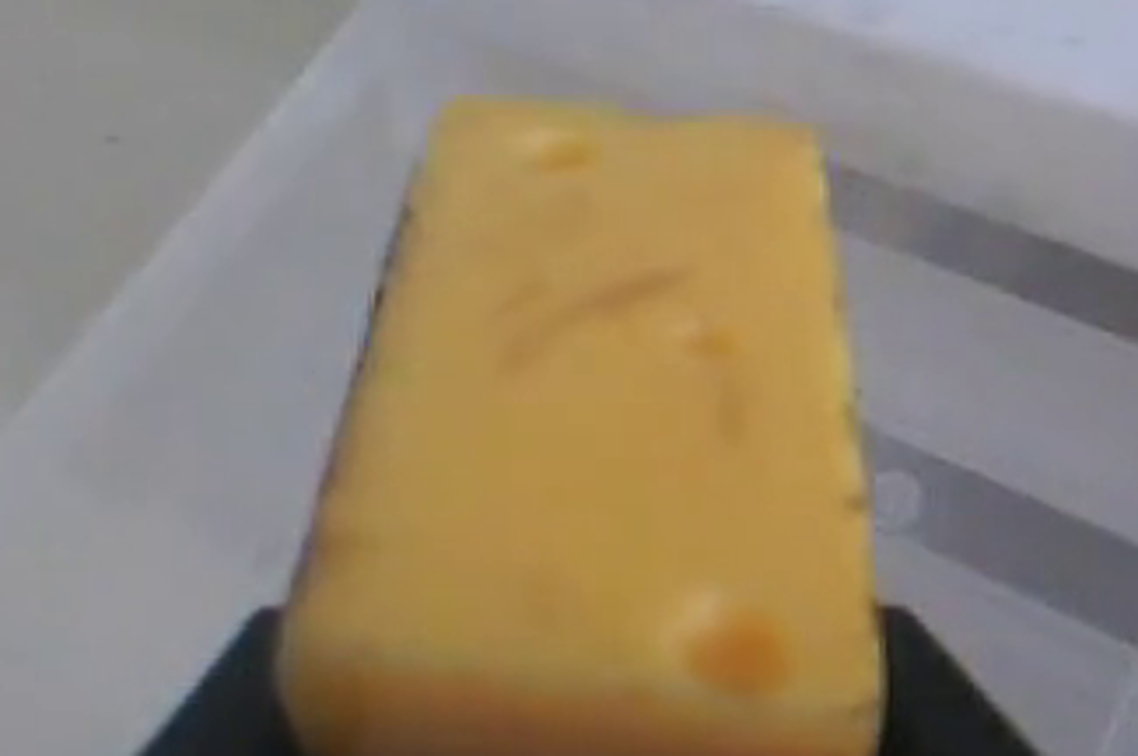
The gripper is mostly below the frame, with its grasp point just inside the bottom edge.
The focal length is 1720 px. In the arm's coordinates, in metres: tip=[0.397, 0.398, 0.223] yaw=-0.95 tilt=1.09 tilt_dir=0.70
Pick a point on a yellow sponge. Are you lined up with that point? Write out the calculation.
Yellow sponge: pixel (590, 523)
Going straight down, the gripper lands at: (581, 732)
Error right in the image: about 0.004 m
Error up in the image: about -0.001 m
Image right, in the arm's axes = (cos(yaw), sin(yaw)) = (cos(-0.95), sin(-0.95)) = (0.582, -0.813)
Image up, in the arm's axes = (-sin(yaw), cos(yaw)) = (0.813, 0.582)
Move = error right * image right + error up * image up = 0.004 * (0.582, -0.813) + (-0.001) * (0.813, 0.582) = (0.002, -0.004) m
Target = tip + move = (0.397, 0.398) + (0.002, -0.004) = (0.399, 0.394) m
Distance to move = sqrt(0.002^2 + (-0.004)^2) = 0.004 m
Lined up (within 0.02 m)? 0.004 < 0.02, so yes
